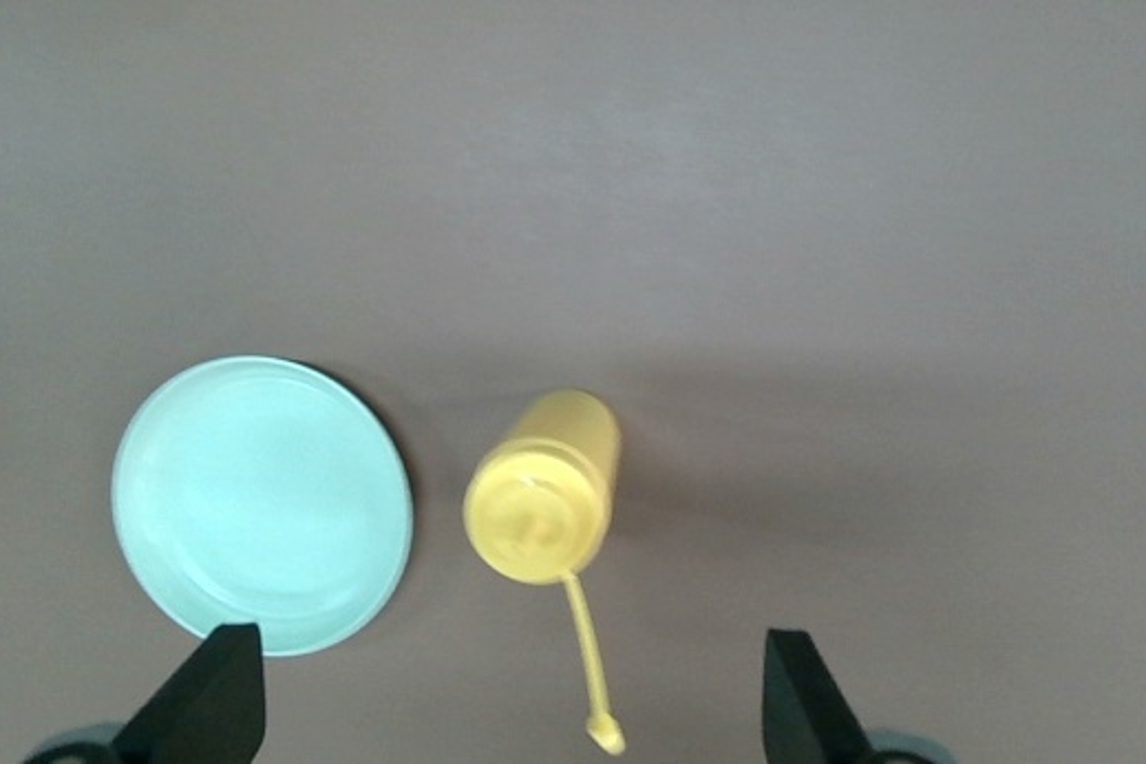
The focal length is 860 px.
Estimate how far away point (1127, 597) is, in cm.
52.4
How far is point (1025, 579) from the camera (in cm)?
52.9
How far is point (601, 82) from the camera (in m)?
0.522
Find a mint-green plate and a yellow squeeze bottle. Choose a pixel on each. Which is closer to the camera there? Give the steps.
Mint-green plate: at (259, 484), depth ≈ 56.4 cm
Yellow squeeze bottle: at (539, 491), depth ≈ 37.8 cm
Compare the depths: 37.8 < 56.4
Closer: yellow squeeze bottle
